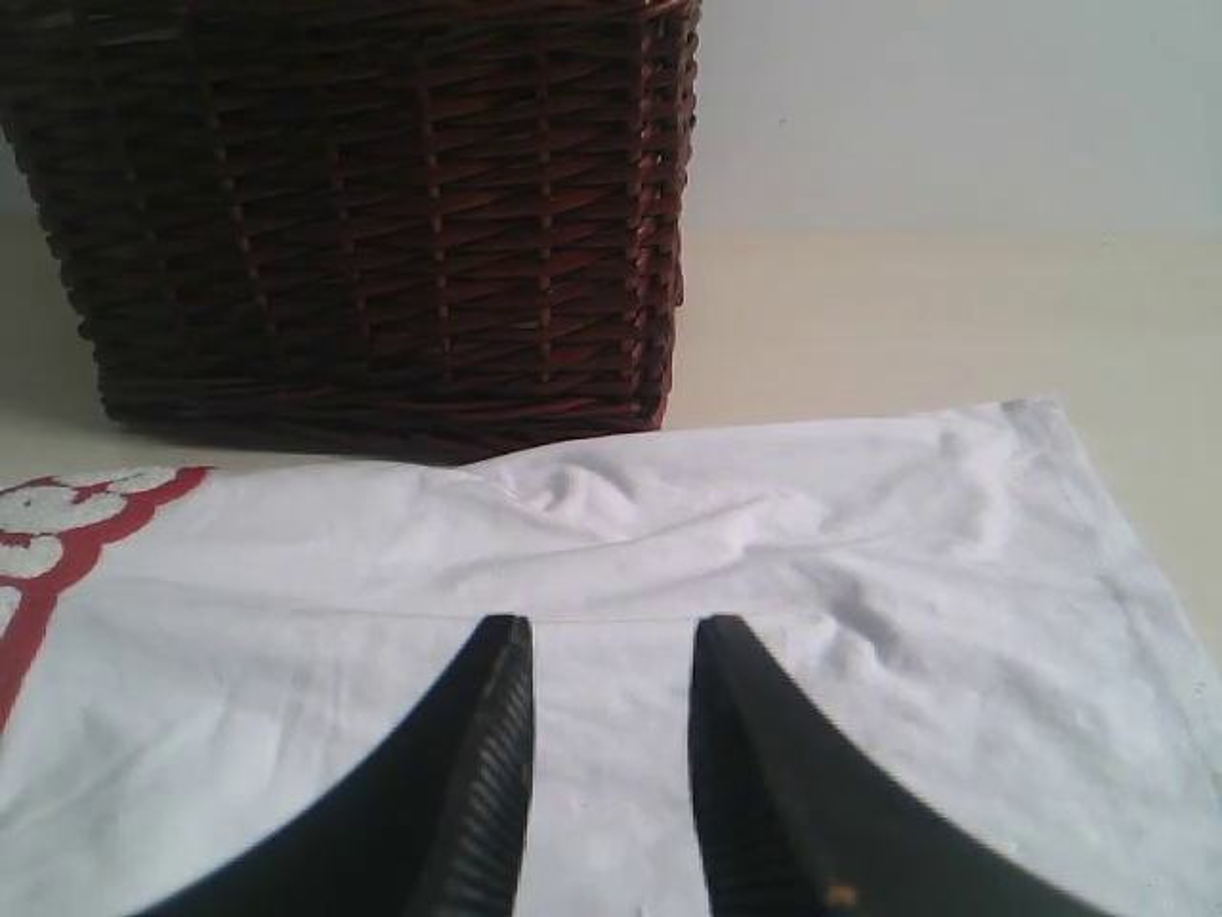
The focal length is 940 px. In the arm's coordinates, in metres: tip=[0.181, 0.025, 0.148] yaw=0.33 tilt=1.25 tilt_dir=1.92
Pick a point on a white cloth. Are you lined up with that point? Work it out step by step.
White cloth: pixel (944, 574)
Spot straight below the gripper: below the image
Error right in the image ≈ 0.135 m
Error up in the image ≈ 0.188 m
Image right, in the arm's axes = (cos(yaw), sin(yaw)) = (cos(0.33), sin(0.33)) = (0.946, 0.324)
Image up, in the arm's axes = (-sin(yaw), cos(yaw)) = (-0.324, 0.946)
Move = error right * image right + error up * image up = 0.135 * (0.946, 0.324) + 0.188 * (-0.324, 0.946) = (0.067, 0.222) m
New position = tip + move = (0.181, 0.025) + (0.067, 0.222) = (0.248, 0.247) m
Distance to move = sqrt(0.067^2 + 0.222^2) = 0.232 m
Lined up (within 0.02 m)? 0.232 >= 0.02, so no
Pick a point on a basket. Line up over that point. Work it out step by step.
Basket: pixel (358, 224)
Spot straight below the gripper: below the image
Error right in the image ≈ -0.102 m
Error up in the image ≈ 0.278 m
Image right, in the arm's axes = (cos(yaw), sin(yaw)) = (cos(0.33), sin(0.33)) = (0.946, 0.324)
Image up, in the arm's axes = (-sin(yaw), cos(yaw)) = (-0.324, 0.946)
Move = error right * image right + error up * image up = -0.102 * (0.946, 0.324) + 0.278 * (-0.324, 0.946) = (-0.187, 0.230) m
New position = tip + move = (0.181, 0.025) + (-0.187, 0.230) = (-0.006, 0.255) m
Distance to move = sqrt((-0.187)^2 + 0.230^2) = 0.296 m
Lined up already (within 0.02 m)? 0.296 >= 0.02, so no
